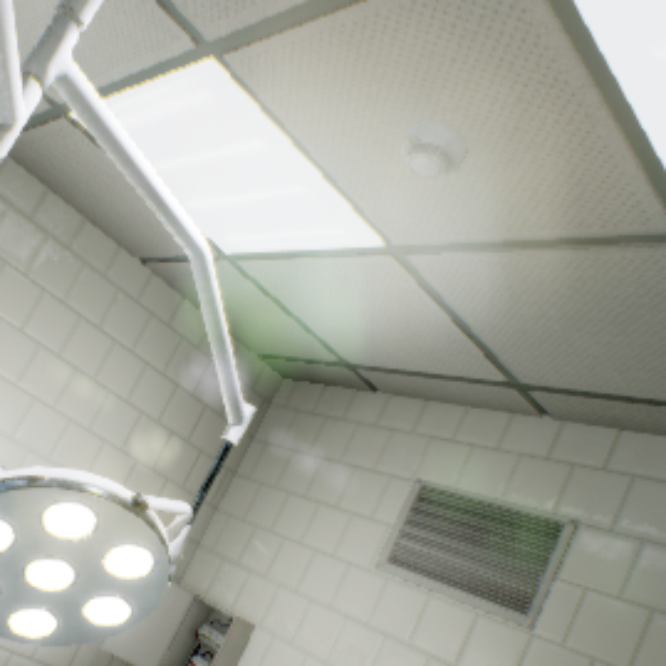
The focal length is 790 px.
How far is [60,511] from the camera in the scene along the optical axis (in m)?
1.75

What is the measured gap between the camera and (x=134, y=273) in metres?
4.29

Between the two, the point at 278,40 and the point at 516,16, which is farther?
the point at 278,40

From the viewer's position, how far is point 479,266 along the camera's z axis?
9.45 ft

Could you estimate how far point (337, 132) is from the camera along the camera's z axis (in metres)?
2.52

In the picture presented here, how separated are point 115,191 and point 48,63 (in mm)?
2119

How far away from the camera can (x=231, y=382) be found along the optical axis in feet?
7.82

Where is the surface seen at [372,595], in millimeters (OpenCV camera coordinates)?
(171, 1272, 3803)

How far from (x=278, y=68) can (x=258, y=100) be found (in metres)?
0.22

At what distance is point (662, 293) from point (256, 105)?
52.9 inches

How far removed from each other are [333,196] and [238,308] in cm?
155

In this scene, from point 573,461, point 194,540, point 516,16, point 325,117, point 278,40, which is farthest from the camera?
point 194,540

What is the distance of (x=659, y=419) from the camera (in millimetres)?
3365

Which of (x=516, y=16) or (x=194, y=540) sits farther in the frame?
(x=194, y=540)

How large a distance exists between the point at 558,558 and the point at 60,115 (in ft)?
8.93

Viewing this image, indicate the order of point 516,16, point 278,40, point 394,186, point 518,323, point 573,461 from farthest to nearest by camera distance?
1. point 573,461
2. point 518,323
3. point 394,186
4. point 278,40
5. point 516,16

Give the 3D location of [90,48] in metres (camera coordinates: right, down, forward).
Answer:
(-0.82, -0.94, 2.64)

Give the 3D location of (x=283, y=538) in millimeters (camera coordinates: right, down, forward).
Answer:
(-292, 1150, 4334)

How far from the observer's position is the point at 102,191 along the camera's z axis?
3.66 meters

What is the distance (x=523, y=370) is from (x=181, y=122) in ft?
5.61

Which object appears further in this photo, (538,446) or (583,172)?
(538,446)

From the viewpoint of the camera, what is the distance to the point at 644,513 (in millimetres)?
3339

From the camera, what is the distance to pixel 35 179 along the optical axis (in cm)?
386
